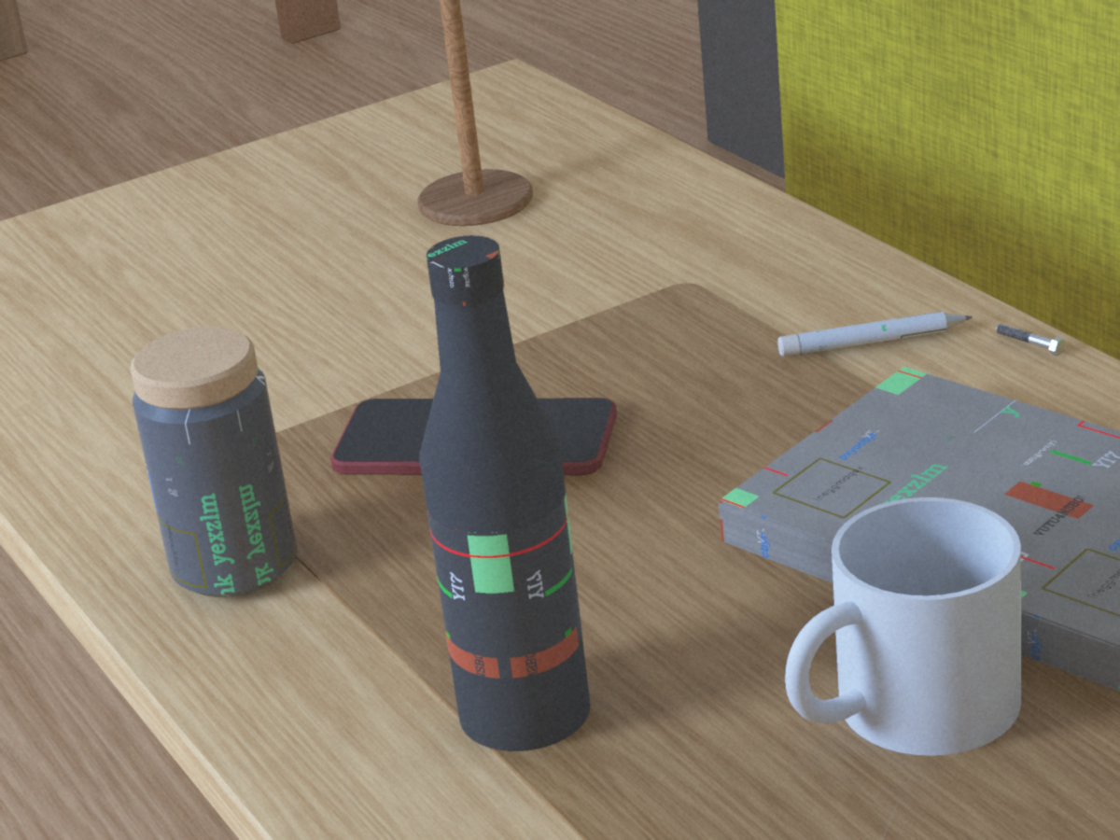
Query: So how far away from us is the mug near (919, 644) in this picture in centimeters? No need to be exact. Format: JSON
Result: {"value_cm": 96}
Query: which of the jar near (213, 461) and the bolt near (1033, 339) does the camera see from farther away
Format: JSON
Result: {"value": "bolt"}
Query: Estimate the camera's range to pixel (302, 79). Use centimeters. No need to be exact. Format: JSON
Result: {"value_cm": 410}
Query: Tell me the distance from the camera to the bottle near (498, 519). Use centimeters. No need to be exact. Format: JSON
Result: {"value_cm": 96}
